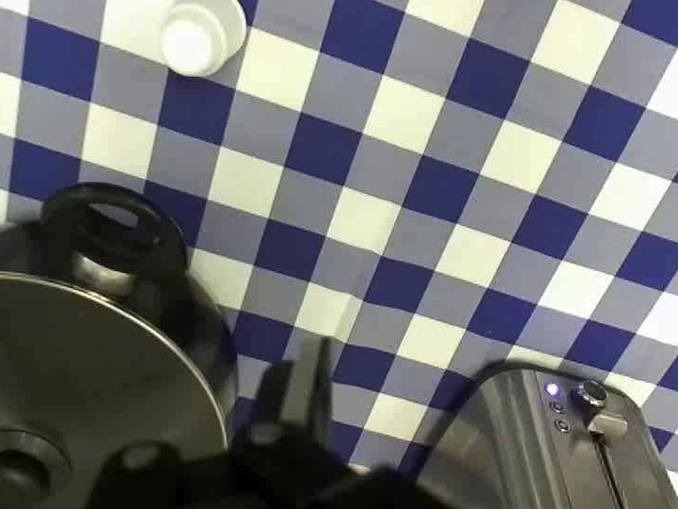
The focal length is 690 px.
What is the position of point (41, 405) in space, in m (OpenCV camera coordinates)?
(-0.190, 0.097, 0.454)

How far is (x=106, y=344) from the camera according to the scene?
0.432 meters

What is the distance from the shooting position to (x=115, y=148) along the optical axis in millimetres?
504

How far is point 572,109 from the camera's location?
475mm

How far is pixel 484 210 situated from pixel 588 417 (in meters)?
0.176

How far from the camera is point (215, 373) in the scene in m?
0.483

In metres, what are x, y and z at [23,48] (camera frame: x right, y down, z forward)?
(-0.206, -0.135, 0.477)

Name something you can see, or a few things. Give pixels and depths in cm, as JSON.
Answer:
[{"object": "small purple light", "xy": [553, 388], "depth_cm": 53.2}]

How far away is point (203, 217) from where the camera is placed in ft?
1.716

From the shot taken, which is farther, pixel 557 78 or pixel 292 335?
pixel 292 335

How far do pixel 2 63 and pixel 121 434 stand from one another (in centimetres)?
25.8

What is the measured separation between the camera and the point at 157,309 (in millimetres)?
450

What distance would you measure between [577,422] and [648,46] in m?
0.271

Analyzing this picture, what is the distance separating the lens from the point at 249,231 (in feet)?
1.724

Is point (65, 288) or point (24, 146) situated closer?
point (65, 288)

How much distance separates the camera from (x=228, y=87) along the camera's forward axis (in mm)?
480

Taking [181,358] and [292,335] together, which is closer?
[181,358]

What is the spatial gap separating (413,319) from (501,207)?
0.377 ft
